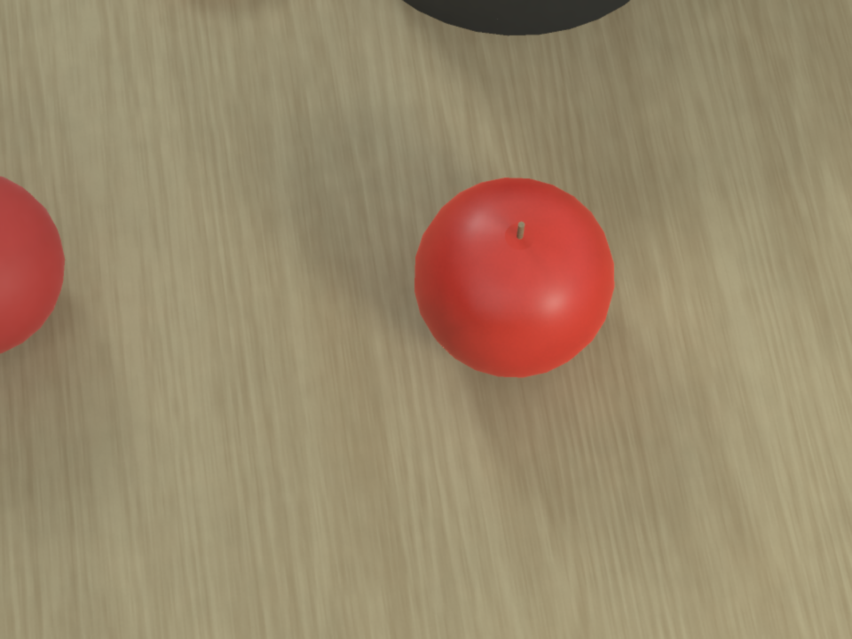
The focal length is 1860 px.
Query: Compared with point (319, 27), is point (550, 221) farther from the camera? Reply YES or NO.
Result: NO.
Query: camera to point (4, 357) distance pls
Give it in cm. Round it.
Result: 77
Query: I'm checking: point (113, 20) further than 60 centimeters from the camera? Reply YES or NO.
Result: YES.
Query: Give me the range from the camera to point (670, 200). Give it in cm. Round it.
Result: 81
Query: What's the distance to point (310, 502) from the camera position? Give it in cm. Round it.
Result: 75
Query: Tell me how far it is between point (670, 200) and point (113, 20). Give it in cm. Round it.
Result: 26
